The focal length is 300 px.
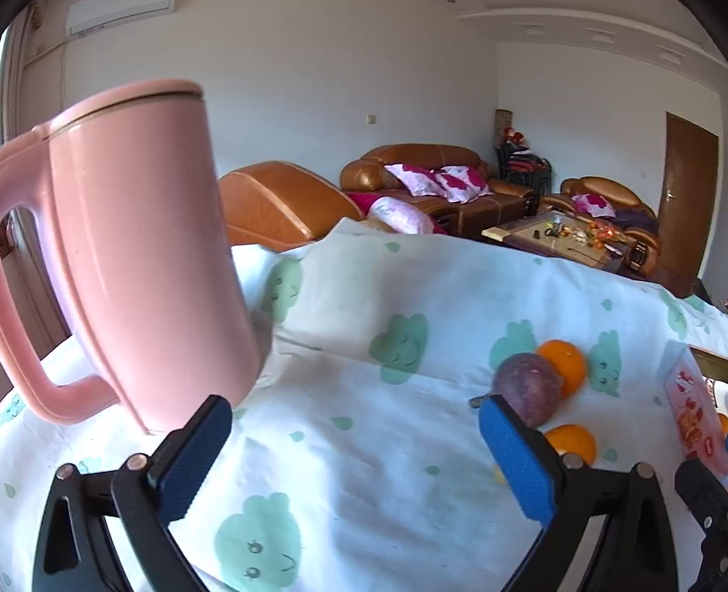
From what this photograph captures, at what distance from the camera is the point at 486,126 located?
3.560 m

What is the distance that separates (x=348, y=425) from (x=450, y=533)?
9.2 cm

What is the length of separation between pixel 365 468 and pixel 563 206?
3626mm

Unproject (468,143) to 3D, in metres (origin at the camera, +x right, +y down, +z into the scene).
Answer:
(1.376, -2.006, 3.417)

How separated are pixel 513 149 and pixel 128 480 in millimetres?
4388

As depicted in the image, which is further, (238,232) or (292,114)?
(292,114)

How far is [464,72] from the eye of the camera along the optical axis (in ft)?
9.686

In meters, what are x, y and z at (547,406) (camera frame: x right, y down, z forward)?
(0.110, 0.064, 0.146)

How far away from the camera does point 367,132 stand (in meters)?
2.496

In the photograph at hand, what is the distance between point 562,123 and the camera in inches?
117.29

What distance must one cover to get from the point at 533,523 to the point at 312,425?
14.7cm

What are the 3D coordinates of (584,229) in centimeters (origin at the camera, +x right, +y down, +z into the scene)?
(156.5, -49.6, 167.6)

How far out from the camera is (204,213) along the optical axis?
6.05 inches

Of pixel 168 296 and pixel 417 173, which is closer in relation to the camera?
pixel 168 296

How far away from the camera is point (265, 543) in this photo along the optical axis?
104 mm

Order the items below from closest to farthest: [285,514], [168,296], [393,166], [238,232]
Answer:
[285,514], [168,296], [238,232], [393,166]

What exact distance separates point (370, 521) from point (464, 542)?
0.051 meters

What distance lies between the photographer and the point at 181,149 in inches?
4.85

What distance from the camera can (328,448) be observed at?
15.8cm

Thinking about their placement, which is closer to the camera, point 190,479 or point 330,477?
point 190,479

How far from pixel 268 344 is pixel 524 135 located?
475.8cm

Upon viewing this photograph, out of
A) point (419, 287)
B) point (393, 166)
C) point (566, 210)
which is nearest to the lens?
point (419, 287)

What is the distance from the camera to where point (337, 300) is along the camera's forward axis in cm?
25.2
